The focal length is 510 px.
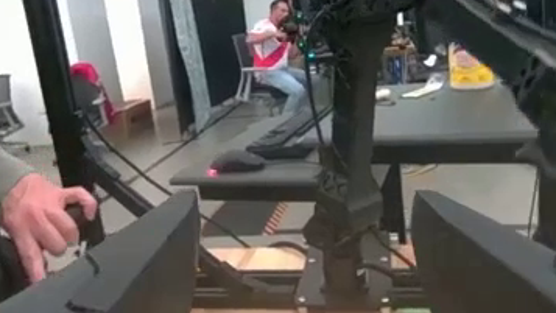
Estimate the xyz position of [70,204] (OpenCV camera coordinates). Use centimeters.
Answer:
(-21.0, 4.8, 50.5)

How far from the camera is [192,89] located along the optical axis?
5.609m

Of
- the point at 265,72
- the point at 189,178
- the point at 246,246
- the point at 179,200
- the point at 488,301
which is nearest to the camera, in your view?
the point at 488,301

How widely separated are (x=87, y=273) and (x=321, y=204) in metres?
0.596

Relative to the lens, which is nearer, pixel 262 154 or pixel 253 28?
pixel 262 154

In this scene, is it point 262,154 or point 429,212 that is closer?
point 429,212

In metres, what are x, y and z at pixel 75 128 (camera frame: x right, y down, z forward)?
(-0.281, -0.039, 0.685)

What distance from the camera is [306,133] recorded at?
1.241 meters

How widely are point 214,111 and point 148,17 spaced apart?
131.9cm

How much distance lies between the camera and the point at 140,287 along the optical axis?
68mm

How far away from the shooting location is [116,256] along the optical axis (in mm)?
73

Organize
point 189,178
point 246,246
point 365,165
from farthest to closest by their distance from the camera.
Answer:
point 189,178, point 246,246, point 365,165

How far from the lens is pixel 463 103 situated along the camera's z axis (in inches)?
44.51

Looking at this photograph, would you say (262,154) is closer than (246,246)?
No

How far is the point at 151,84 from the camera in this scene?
19.028ft

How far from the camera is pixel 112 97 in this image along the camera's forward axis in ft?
18.123

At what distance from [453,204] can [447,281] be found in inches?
0.58

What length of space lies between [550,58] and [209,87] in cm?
543.0

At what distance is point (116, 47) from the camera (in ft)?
18.104

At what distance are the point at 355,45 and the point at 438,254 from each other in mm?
475

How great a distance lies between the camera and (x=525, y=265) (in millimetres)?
73

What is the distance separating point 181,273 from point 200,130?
5.568 m

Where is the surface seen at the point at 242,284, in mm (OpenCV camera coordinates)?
(-51, 177, 711)
